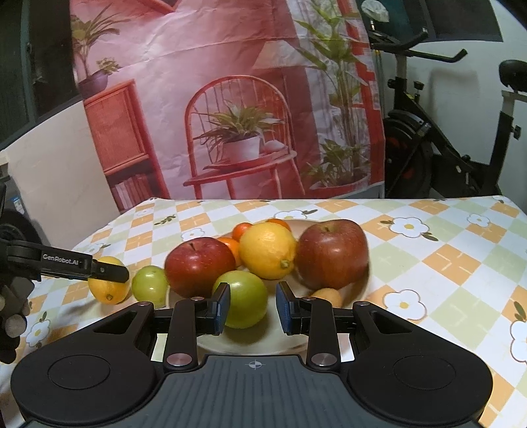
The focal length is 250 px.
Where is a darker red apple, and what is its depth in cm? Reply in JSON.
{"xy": [193, 266], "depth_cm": 20.8}
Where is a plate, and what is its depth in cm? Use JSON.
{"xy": [266, 337], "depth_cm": 17.9}
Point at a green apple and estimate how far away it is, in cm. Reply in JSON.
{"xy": [149, 282], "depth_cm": 23.0}
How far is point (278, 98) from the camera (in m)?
0.847
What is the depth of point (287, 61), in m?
0.789
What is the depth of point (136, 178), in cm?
80.7
